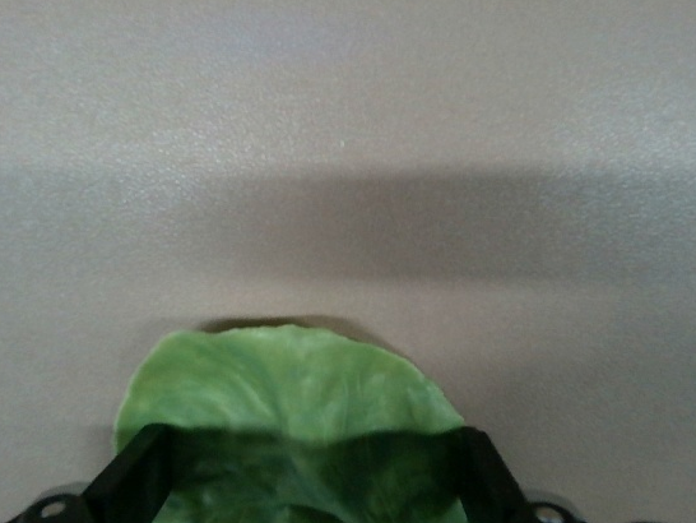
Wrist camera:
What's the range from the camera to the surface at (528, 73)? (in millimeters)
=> 130 mm
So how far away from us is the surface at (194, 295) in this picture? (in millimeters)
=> 138 mm
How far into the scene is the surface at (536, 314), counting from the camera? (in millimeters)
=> 139 mm
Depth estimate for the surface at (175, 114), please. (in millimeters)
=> 131 mm
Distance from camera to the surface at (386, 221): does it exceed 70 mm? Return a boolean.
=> true
